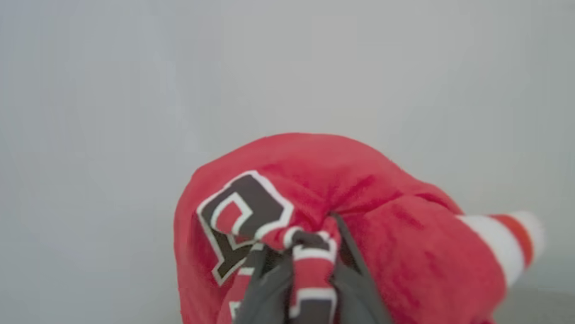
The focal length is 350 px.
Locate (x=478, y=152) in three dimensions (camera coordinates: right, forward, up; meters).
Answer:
(0.278, 0.494, 0.014)

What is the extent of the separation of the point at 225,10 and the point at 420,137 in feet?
1.186

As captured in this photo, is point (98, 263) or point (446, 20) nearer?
point (446, 20)

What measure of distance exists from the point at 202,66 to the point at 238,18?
106 millimetres

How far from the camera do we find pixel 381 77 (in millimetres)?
502

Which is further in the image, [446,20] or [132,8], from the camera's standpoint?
[132,8]

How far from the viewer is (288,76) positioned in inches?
22.61

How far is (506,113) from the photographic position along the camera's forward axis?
1.467 feet

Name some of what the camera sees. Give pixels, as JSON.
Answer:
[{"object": "shirt", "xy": [417, 265]}]

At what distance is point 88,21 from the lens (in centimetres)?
51.2

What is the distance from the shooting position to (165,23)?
1.926 ft

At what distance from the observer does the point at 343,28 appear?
1.610 feet

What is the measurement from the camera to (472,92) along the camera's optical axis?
45.2cm

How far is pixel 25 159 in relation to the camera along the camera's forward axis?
45.8cm

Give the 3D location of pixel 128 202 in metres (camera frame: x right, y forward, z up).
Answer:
(-0.252, 0.569, -0.065)

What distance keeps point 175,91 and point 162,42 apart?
7.9 centimetres

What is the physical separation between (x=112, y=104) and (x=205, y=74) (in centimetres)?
16.0

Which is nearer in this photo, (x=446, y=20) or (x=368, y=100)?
(x=446, y=20)
